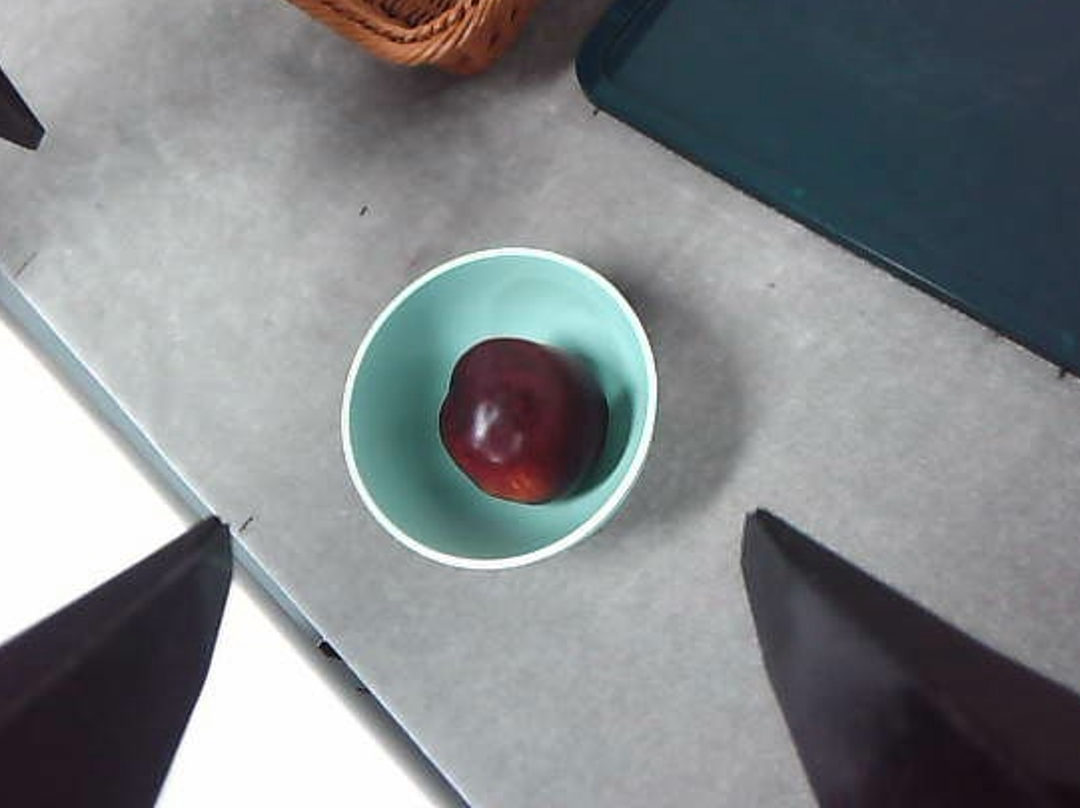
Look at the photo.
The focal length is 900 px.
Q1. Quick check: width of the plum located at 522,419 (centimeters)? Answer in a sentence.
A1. The plum located at 522,419 measures 6.1 centimeters across.

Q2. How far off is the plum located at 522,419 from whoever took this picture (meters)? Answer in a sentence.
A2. The plum located at 522,419 has a depth from the camera of 0.315 meters.

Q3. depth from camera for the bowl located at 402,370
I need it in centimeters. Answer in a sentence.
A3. Looking through the camera, the bowl located at 402,370 is about 35.8 centimeters away.

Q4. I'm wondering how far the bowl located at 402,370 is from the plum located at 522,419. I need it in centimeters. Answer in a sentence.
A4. distance from the plum located at 522,419 to the bowl located at 402,370 is roughly 6.5 centimeters

